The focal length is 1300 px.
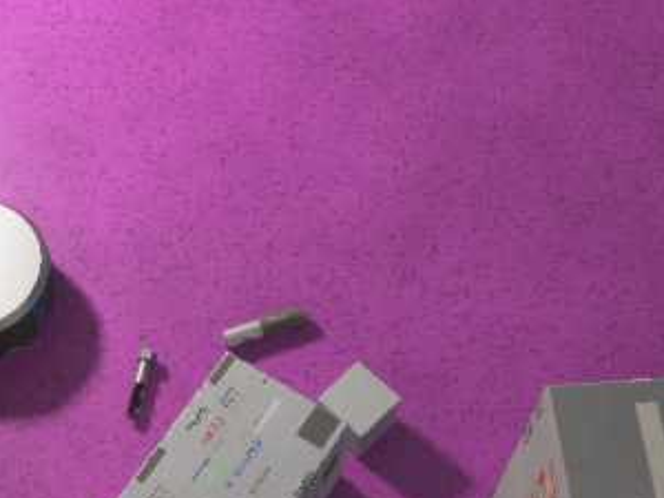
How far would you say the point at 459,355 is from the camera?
691mm

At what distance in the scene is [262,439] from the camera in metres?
0.589

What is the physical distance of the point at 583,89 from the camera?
78.6 centimetres

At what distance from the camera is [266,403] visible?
0.599m

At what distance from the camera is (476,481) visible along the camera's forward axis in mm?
654

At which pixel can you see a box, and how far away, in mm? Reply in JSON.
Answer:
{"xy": [229, 492], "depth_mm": 575}
